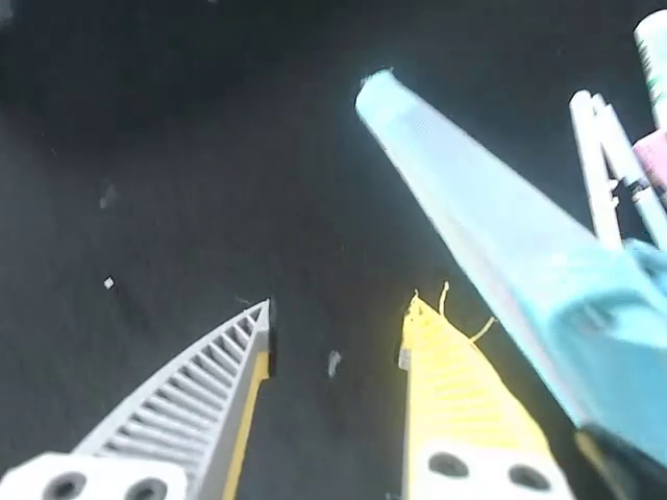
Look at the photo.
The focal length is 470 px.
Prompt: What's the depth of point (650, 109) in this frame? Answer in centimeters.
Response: 33.0

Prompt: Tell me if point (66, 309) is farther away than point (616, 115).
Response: Yes

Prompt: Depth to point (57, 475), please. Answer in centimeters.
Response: 7.1

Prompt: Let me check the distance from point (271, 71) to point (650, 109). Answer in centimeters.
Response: 28.6

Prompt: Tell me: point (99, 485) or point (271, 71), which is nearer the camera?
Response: point (99, 485)

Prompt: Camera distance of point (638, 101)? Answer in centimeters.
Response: 33.3

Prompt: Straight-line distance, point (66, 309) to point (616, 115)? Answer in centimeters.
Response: 44.2

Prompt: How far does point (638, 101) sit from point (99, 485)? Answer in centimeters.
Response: 39.0

